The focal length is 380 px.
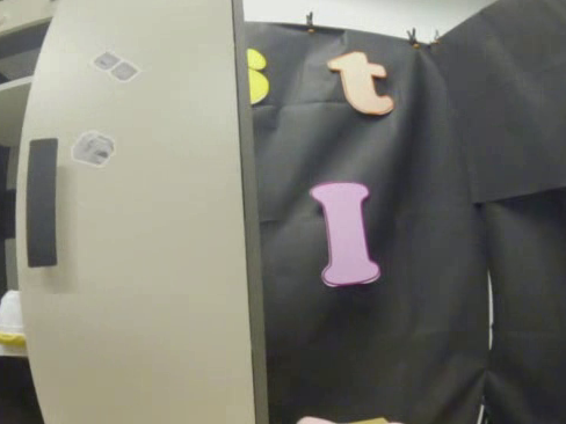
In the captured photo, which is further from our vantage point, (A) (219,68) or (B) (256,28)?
(B) (256,28)

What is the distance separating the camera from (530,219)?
841 millimetres

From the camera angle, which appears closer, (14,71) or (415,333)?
(14,71)

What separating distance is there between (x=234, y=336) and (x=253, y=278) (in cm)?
7.9

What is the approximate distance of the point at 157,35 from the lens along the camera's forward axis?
431mm

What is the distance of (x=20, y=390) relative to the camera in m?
0.53

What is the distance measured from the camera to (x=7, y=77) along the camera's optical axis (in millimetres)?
615

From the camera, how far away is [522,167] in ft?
2.82

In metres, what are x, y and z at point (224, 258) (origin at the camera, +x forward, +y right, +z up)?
(0.406, -0.065, -0.059)

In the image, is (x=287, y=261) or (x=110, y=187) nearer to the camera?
(x=110, y=187)

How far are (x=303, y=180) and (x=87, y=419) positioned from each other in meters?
0.84

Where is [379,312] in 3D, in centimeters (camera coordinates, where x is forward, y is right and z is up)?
(95.4, 27.0, -29.9)

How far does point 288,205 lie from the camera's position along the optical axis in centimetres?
99.3

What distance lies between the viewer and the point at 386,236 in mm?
1001

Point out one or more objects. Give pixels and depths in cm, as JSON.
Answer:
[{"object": "pale grey shoe cabinet", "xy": [140, 217], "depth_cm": 37.8}]

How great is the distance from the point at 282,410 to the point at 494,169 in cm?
98.8

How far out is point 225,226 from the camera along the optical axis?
1.362 ft

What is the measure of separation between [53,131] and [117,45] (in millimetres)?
159
